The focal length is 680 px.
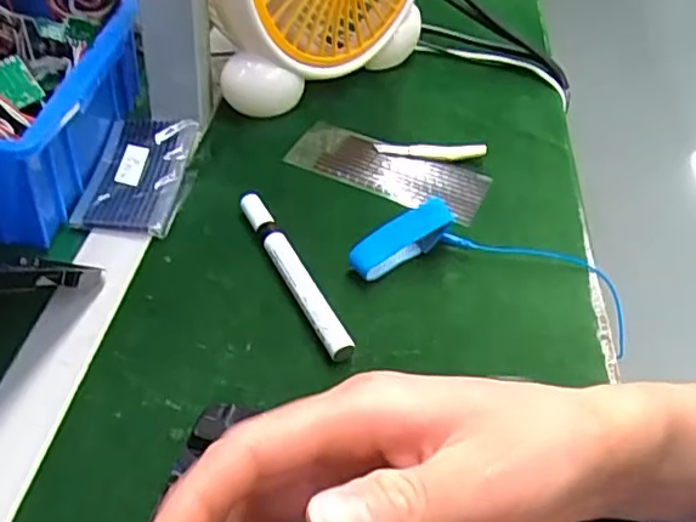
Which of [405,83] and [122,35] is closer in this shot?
[122,35]

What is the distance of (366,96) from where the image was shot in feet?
1.87

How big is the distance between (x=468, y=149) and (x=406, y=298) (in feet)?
0.52

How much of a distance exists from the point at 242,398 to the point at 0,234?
18.8 cm

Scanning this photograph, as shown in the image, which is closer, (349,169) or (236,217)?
(236,217)

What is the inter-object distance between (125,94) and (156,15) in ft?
0.22

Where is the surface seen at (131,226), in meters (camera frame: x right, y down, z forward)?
(-0.140, -0.022, 0.439)

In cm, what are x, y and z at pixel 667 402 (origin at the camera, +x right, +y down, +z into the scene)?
(12.1, 5.4, 25.8)

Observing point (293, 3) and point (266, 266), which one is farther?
point (293, 3)

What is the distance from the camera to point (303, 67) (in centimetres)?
53.8

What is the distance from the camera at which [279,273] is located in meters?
0.43

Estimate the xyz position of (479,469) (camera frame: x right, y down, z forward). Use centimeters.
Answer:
(3.7, 5.9, 19.2)

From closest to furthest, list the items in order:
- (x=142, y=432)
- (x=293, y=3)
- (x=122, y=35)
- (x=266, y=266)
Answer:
(x=142, y=432), (x=266, y=266), (x=122, y=35), (x=293, y=3)

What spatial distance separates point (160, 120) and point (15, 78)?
4.42 inches

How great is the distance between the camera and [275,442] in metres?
0.20

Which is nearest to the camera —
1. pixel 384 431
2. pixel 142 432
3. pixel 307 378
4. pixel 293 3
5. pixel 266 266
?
pixel 384 431

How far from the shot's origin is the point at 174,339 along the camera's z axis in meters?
0.39

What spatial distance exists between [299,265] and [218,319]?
59 mm

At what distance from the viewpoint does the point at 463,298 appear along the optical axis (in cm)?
43.6

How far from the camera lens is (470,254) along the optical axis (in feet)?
1.50

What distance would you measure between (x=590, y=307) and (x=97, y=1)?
0.40 metres

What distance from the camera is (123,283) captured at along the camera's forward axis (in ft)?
1.34

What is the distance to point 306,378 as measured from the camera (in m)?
0.38
